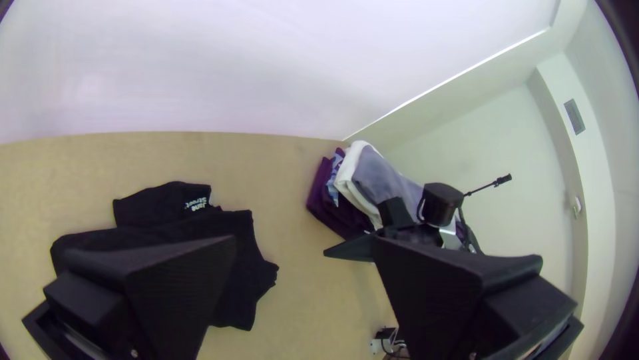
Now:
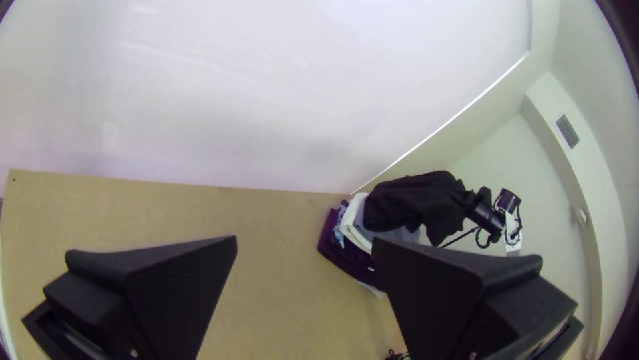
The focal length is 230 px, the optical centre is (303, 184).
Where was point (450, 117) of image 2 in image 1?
[458, 71]
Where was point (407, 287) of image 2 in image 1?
on the gripper
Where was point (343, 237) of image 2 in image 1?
[337, 194]
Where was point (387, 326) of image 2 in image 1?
[380, 295]
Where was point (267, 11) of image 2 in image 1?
out of view
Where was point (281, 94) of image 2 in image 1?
[268, 14]
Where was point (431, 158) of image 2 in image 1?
[430, 110]
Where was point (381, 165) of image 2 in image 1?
[377, 111]
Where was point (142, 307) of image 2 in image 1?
on the gripper
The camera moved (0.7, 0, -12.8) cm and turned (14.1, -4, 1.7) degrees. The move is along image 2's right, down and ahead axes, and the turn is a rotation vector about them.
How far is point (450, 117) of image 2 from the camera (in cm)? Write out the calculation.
In image 1: (458, 71)
Lens distortion: too large to triangulate
Depth by eye: about 96.4 cm
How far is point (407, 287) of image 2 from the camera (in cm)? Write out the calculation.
In image 1: it moves with the camera, so can't triangulate
Depth by eye: about 7.5 cm
